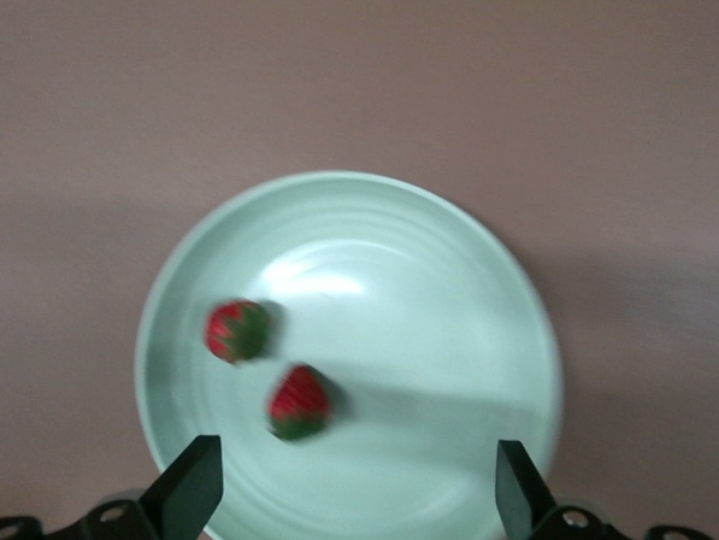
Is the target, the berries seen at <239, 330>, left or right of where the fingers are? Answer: Left for the berries seen at <239, 330>.
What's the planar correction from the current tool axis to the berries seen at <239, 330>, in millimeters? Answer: You'd move 59 millimeters left and 38 millimeters up.
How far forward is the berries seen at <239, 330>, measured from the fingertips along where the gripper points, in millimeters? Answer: Something like 54 millimeters.
